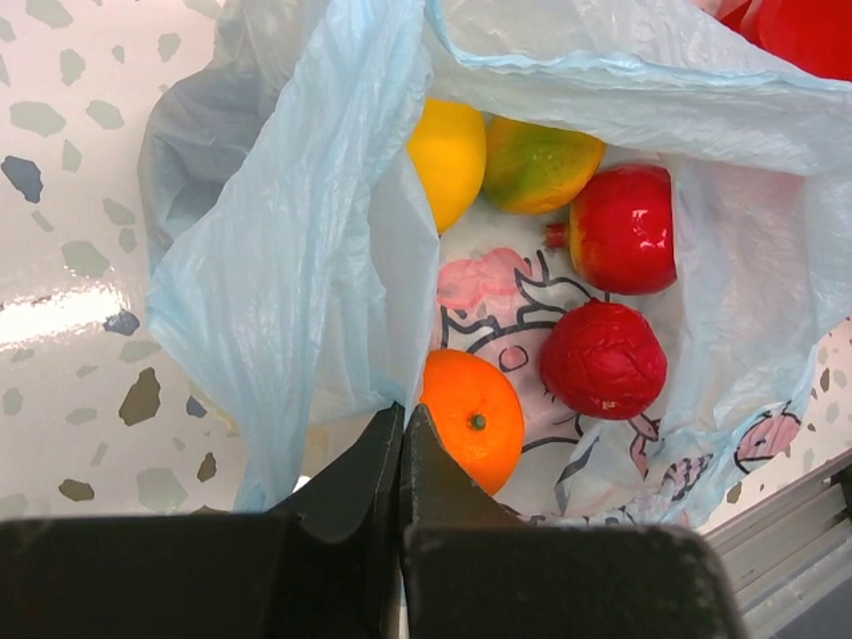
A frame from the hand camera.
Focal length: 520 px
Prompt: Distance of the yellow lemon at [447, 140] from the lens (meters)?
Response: about 0.238 meters

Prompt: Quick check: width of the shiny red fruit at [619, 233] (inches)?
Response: about 2.9 inches

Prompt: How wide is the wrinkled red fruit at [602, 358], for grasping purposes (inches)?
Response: about 2.5 inches

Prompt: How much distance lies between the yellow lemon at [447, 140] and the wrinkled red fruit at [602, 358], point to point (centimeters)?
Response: about 13.3 centimeters

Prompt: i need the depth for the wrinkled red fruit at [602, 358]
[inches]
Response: about 10.5 inches

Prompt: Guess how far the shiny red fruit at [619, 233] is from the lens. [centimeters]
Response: about 27.6 centimeters

